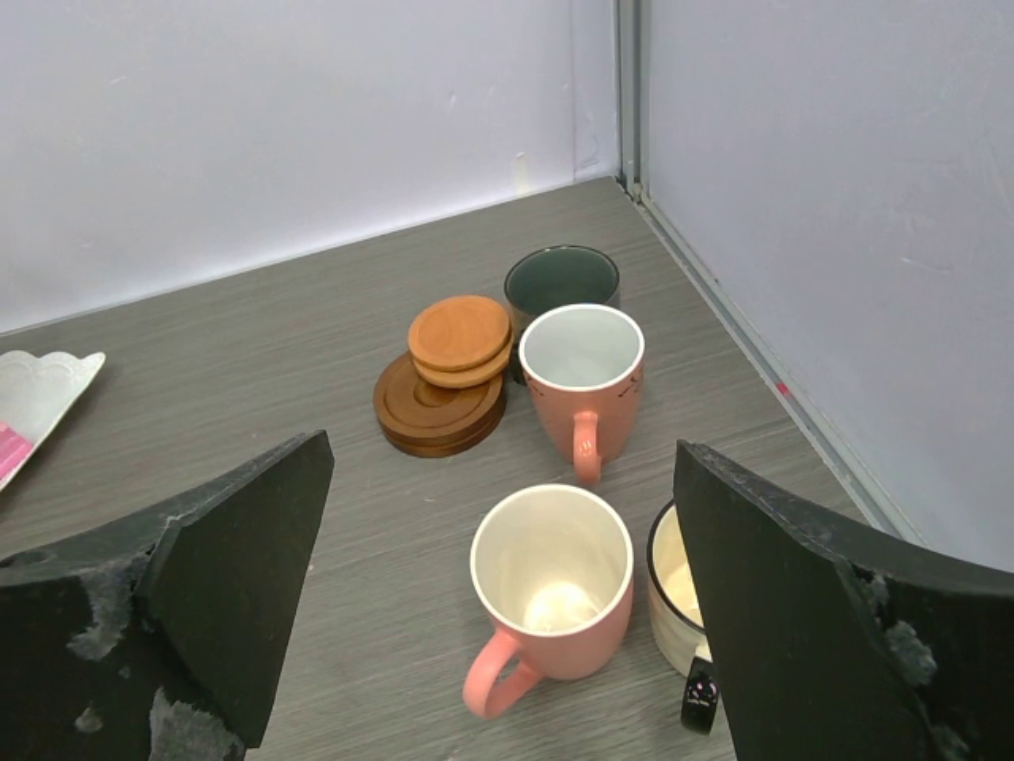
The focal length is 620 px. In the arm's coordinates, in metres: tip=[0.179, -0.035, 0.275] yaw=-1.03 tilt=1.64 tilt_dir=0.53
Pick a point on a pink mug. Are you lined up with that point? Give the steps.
Pink mug: at (550, 550)
Where the gripper would land if lowered vertically: (588, 746)
Gap right in the picture ≈ -0.011 m
Gap up in the picture ≈ 0.089 m
Picture right, in the arm's axes = (cos(yaw), sin(yaw)) = (cos(-1.03), sin(-1.03)) = (0.515, -0.857)
Picture up, in the arm's axes = (-sin(yaw), cos(yaw)) = (0.857, 0.515)
Move = gap right × picture right + gap up × picture up = -0.011 × (0.515, -0.857) + 0.089 × (0.857, 0.515) = (0.071, 0.055) m
Target = tip + move = (0.179, -0.035) + (0.071, 0.055) = (0.250, 0.020) m
Length of the move = √(0.071² + 0.055²) = 0.090 m
Lined up (within 0.02 m)? 0.090 ≥ 0.02, so no
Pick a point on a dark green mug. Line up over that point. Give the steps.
Dark green mug: at (558, 276)
Where the gripper would land if lowered vertically: (588, 746)
Gap right in the picture ≈ 0.007 m, after correcting for the viewing angle (in raw pixels, the point is left of the landing spot)
Gap up in the picture ≈ 0.327 m
Picture right, in the arm's axes = (cos(yaw), sin(yaw)) = (cos(-1.03), sin(-1.03)) = (0.515, -0.857)
Picture up, in the arm's axes = (-sin(yaw), cos(yaw)) = (0.857, 0.515)
Move = gap right × picture right + gap up × picture up = 0.007 × (0.515, -0.857) + 0.327 × (0.857, 0.515) = (0.284, 0.162) m
Target = tip + move = (0.179, -0.035) + (0.284, 0.162) = (0.463, 0.127) m
Length of the move = √(0.284² + 0.162²) = 0.327 m
Lined up already (within 0.02 m)? 0.327 ≥ 0.02, so no
